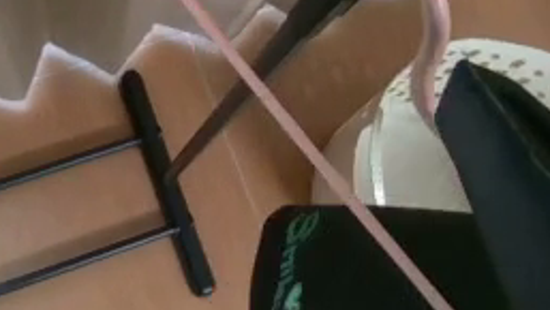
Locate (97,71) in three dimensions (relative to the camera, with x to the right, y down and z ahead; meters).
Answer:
(-0.305, -0.144, 1.183)

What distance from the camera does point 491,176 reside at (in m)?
0.143

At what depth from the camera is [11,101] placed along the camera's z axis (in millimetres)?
1131

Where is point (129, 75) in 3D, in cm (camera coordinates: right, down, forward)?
(-24.9, -13.7, 119.1)

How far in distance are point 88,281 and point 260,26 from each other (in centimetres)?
55.6

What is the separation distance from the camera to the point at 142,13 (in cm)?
98.2

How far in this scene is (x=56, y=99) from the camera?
3.828 feet

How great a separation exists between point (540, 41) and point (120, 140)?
857 millimetres

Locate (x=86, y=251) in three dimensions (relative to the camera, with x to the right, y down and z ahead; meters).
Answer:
(-0.306, 0.161, 1.122)

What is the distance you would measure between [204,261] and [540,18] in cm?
85.4

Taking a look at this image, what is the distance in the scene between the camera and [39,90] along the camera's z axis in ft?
3.802

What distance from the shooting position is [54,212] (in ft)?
3.687

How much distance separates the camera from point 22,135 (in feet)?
3.722

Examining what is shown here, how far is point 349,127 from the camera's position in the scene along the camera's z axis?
3.623 ft

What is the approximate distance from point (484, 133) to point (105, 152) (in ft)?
3.498

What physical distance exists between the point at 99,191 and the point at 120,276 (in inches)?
5.79

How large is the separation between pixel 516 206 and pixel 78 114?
1109mm

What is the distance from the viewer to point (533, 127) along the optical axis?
0.444 feet
